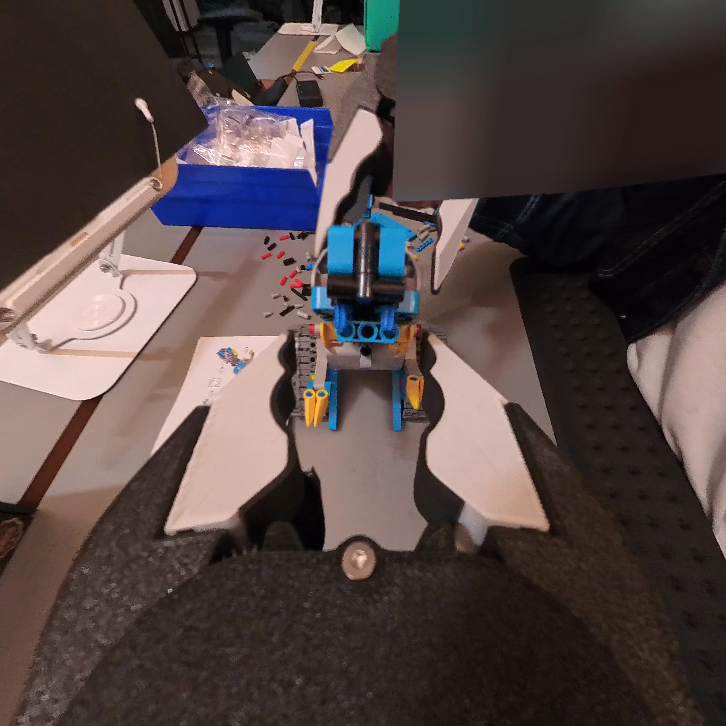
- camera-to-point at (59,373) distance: 35.4 cm
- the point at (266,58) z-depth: 101.3 cm
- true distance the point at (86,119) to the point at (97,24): 9.9 cm
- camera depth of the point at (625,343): 34.9 cm
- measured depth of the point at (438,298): 42.4 cm
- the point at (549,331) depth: 37.0 cm
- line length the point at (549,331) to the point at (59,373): 58.2 cm
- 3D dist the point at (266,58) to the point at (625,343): 134.4 cm
